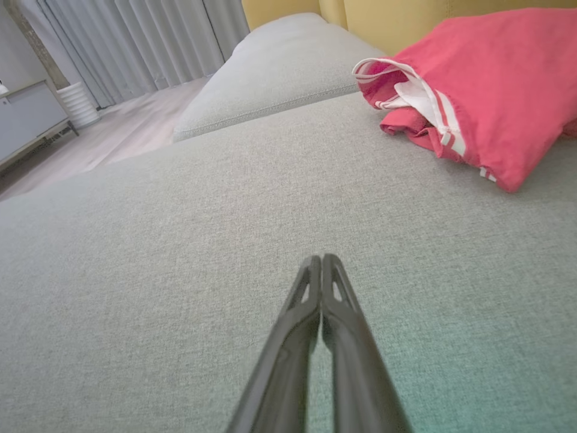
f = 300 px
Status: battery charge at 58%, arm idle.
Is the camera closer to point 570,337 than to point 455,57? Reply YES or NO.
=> YES
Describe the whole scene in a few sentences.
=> The view looks across a grey fabric seat with a crumpled pinkish-red cloth item with white trim on the right. Behind it are a grey cushion and a yellow upholstered surface, while grey curtains, a pale floor and a white ribbed object are in the background on the left. Two slim gripper fingers reach in from the bottom.
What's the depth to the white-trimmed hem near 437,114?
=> 203 millimeters
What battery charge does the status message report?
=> 58%
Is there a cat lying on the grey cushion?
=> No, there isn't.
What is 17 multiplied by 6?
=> 17 multiplied by 6 is 102.
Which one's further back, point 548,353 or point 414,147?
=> Point 414,147
